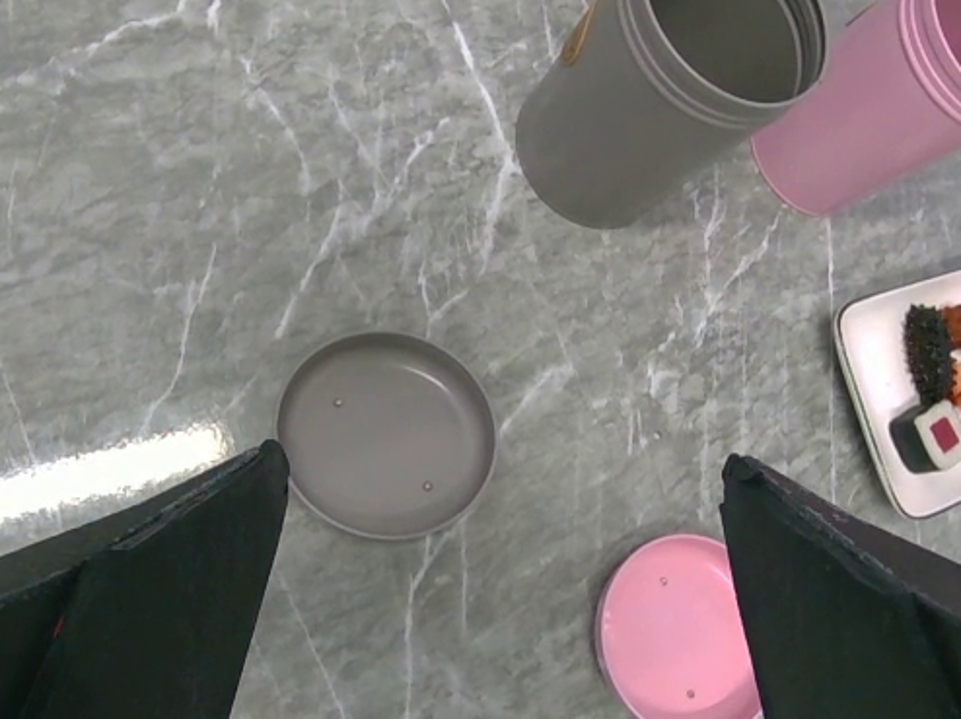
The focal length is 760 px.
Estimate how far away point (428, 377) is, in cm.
41.8
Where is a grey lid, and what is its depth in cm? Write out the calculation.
Pixel: (384, 438)
Edges: (277, 436), (495, 436)
Apparent size = 495 - 277 = 218 px
Physical size ≈ 11.3 cm
Depth = focal length · physical size / apparent size = 760 · 11.3 / 218 = 39.4 cm
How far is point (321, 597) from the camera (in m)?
0.385
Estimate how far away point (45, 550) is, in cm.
9.4
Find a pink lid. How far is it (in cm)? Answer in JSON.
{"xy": [681, 636], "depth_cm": 44.5}
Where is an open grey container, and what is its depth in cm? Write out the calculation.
Pixel: (672, 70)
Edges: (592, 2), (734, 144)
Apparent size = √((734 - 592)² + (144 - 2)²) = 201 px
Physical size ≈ 9.7 cm
Depth = focal length · physical size / apparent size = 760 · 9.7 / 201 = 36.7 cm
